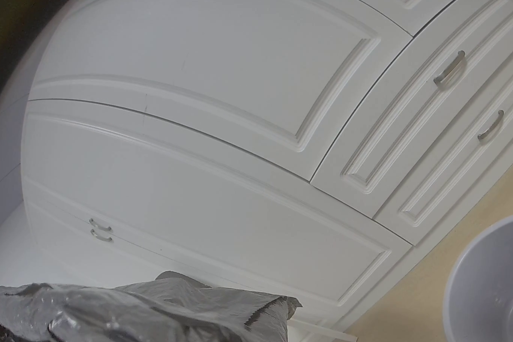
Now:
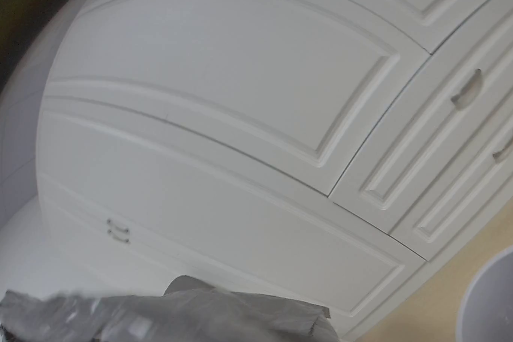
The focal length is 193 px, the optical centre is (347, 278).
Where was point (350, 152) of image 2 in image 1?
[330, 136]
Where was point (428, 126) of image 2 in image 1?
[410, 107]
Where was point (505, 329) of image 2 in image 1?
[495, 311]
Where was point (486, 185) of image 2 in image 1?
[471, 168]
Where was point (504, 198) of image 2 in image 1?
[490, 181]
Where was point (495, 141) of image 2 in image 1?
[480, 123]
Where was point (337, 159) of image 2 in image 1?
[317, 143]
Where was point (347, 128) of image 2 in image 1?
[327, 111]
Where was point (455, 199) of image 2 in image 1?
[440, 182]
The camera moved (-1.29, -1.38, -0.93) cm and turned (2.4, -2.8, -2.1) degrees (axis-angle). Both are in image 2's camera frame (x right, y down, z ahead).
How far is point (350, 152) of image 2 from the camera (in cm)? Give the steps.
Match in image 1: (330, 136)
Lens distortion: too large to triangulate
Depth by eye ≈ 37.3 cm
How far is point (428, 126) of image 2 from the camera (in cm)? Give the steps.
Match in image 1: (410, 107)
Lens distortion: too large to triangulate
Depth by eye ≈ 33.0 cm
